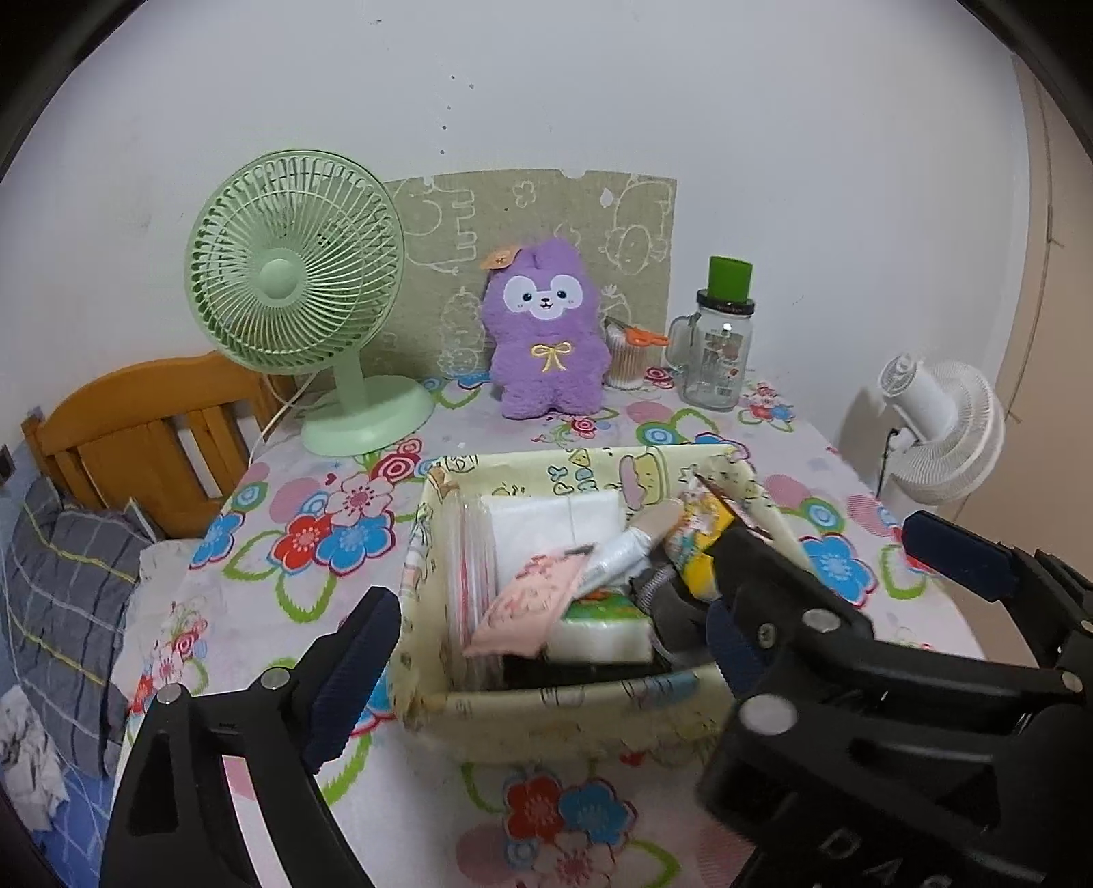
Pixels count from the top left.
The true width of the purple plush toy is 12 cm.
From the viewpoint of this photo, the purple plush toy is 45 cm away.
